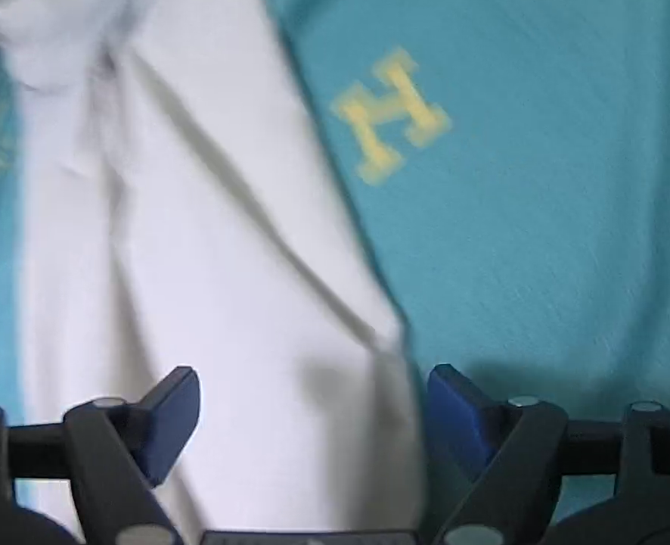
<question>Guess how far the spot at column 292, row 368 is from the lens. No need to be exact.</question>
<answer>0.21 m.</answer>
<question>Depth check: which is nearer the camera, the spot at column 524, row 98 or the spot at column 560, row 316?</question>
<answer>The spot at column 560, row 316.</answer>
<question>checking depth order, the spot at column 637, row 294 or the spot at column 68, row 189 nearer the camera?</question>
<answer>The spot at column 637, row 294.</answer>
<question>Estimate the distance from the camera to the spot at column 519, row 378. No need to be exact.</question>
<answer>0.17 m.</answer>
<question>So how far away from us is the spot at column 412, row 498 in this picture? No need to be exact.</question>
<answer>0.17 m.</answer>
